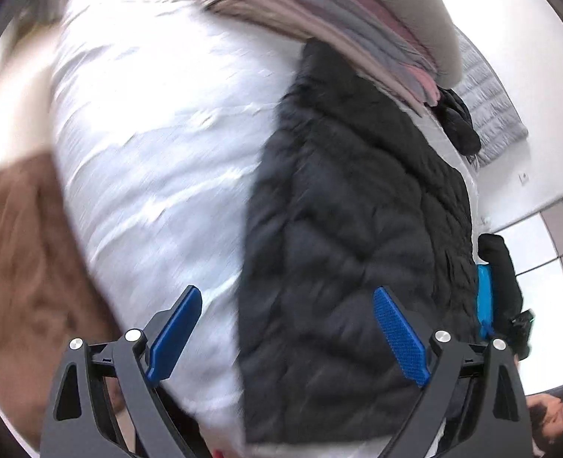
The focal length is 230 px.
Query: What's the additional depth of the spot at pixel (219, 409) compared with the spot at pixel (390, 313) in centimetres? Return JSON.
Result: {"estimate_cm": 3.7}
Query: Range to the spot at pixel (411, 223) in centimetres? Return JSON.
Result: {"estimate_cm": 28.6}
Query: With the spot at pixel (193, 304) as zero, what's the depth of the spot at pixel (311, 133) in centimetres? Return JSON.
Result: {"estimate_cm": 15.2}
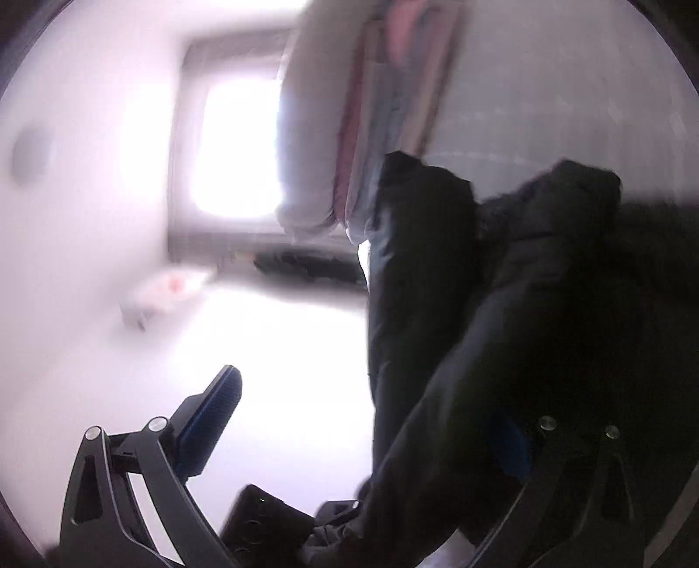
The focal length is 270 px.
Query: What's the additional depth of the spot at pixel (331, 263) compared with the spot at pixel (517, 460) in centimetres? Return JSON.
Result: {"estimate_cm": 229.0}
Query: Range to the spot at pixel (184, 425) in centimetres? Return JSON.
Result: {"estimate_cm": 6.8}
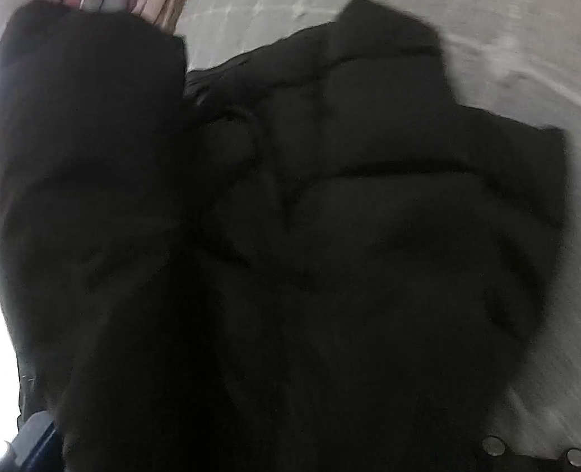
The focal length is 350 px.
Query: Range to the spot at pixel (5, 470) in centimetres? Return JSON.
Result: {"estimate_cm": 4.4}
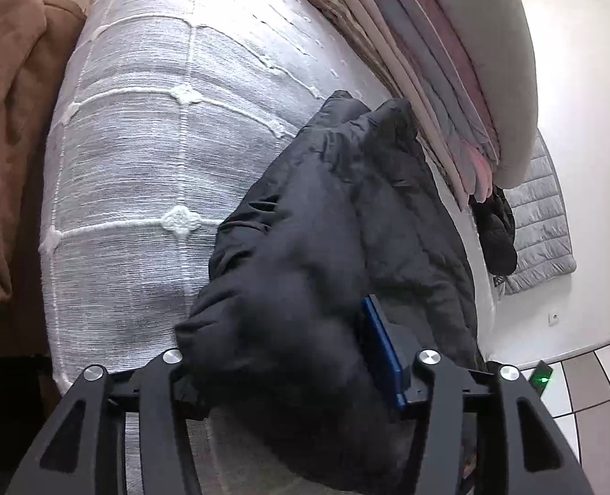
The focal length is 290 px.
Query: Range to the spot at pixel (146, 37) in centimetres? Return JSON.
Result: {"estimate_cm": 9.3}
